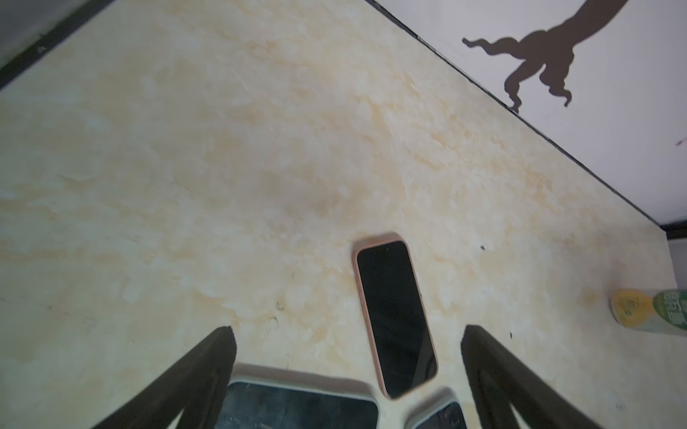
depth of the point at <345, 396>
Give it in inches.
Answer:
9.0 inches
When you look at this photo, can you tell me which of the two, the point at <190, 26> or the point at <501, 348>, is positioned farther away from the camera that took it?
Answer:
The point at <190, 26>
Say how far the point at <315, 312> is from the pink-cased phone seen at <395, 320>. Give it in inches.
Answer:
3.7 inches
How far into the scene is the point at <243, 69>, counting from the camera (inches)?
Answer:
11.5 inches
farther from camera: the point at <286, 291> or the point at <532, 247>?
Answer:
The point at <532, 247>
How distant is the point at <190, 26> from the point at <532, 247> (inches)?
Answer:
22.4 inches
I'd like the distance from the camera to the pink-cased phone seen at <395, 320>. Give it in inches.
Answer:
10.7 inches
Depth of the point at <315, 312> from the viewer (inches)?
Answer:
9.8 inches
